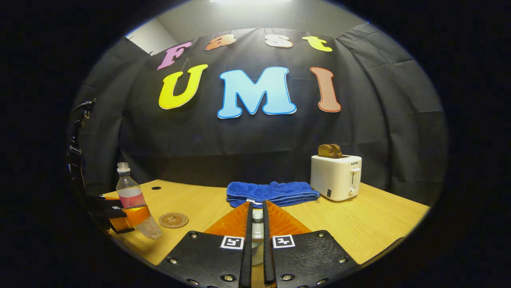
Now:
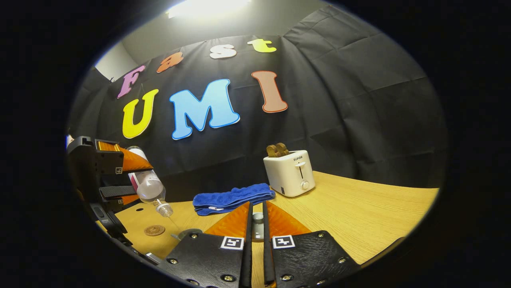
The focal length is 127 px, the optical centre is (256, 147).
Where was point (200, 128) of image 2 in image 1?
[252, 111]
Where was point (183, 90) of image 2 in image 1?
[237, 70]
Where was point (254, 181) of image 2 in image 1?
[295, 178]
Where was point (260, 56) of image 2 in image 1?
[317, 53]
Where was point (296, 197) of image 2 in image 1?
[340, 201]
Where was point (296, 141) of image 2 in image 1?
[343, 146]
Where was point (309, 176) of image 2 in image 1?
[357, 183]
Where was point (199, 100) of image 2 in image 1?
[254, 82]
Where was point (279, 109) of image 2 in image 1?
[333, 109]
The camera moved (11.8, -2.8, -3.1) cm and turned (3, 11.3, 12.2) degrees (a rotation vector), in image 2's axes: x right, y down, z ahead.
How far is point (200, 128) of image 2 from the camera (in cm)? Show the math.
Match in image 1: (252, 111)
Lens distortion: too large to triangulate
Estimated depth ≈ 63.0 cm
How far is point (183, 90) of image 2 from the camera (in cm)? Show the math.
Match in image 1: (237, 70)
Lens distortion: too large to triangulate
Estimated depth ≈ 63.8 cm
